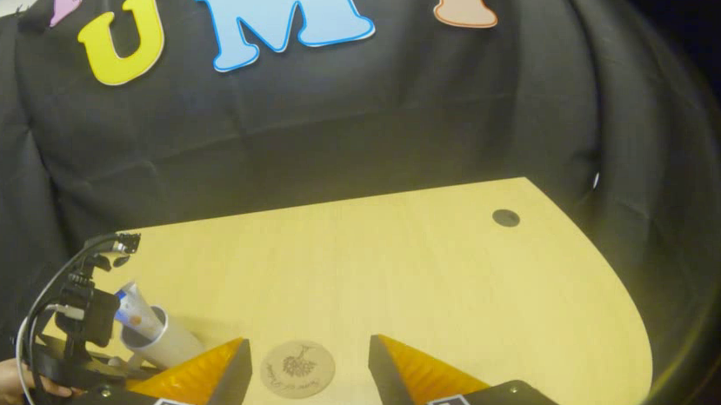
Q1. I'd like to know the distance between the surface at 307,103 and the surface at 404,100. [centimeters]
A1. 20.8 cm.

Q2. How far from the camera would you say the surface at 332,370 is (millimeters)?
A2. 269 mm.

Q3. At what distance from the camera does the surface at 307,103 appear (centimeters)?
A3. 56.8 cm.

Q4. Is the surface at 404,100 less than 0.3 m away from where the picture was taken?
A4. No.

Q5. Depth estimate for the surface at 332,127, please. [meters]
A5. 0.595 m.

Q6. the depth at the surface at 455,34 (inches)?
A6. 18.7 in.

